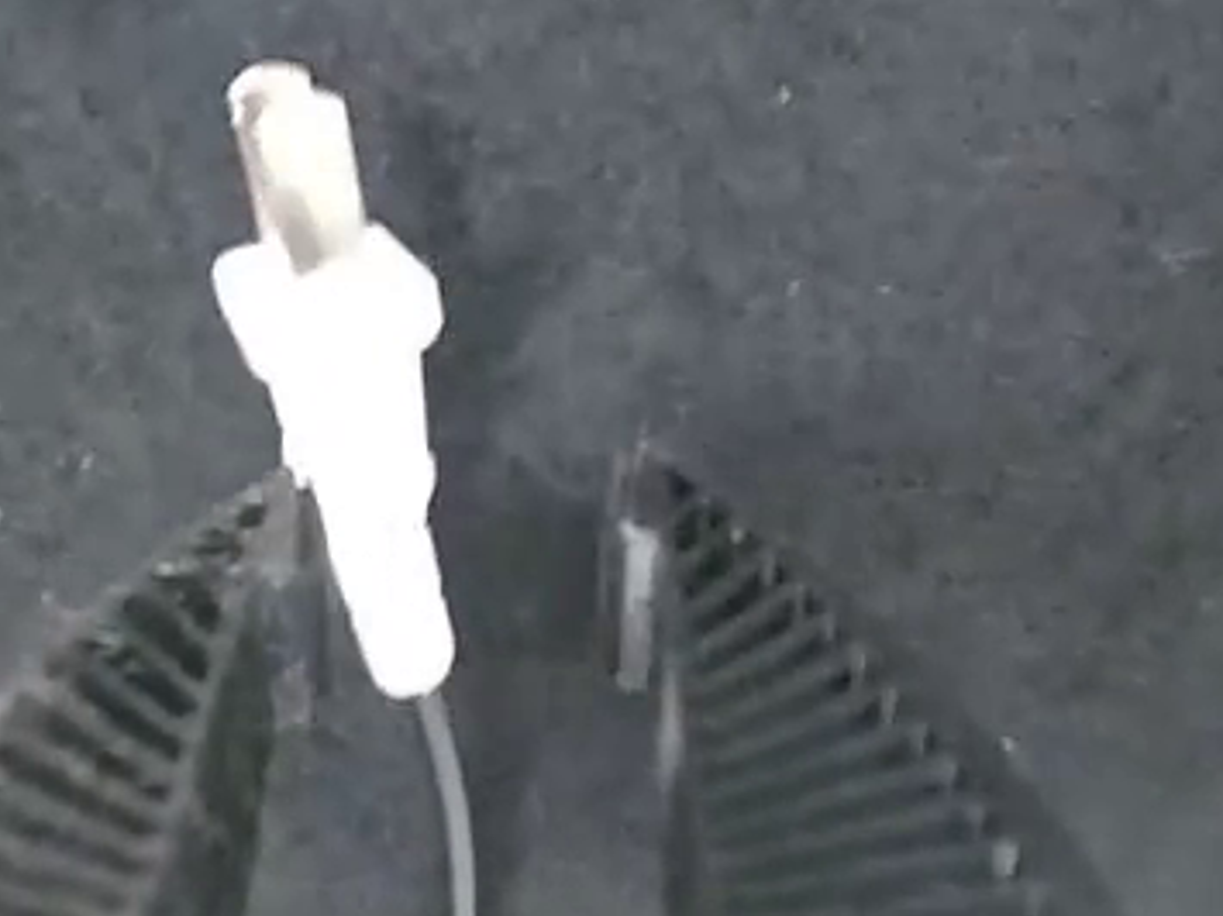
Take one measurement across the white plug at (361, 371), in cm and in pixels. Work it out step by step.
Actual span ~ 1.3 cm
Opposite edges: (275, 407), (434, 342)
Apparent span = sqrt((434 - 275)**2 + (407 - 342)**2) = 172 px
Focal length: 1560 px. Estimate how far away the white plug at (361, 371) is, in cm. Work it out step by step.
Depth = focal length * actual span / apparent span = 1560 * 1.3 / 172 = 11.8 cm
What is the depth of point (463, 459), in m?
0.14
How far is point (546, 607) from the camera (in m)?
0.15
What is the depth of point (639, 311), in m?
0.14
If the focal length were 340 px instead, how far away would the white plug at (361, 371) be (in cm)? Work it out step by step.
Depth = focal length * actual span / apparent span = 340 * 1.3 / 172 = 2.6 cm
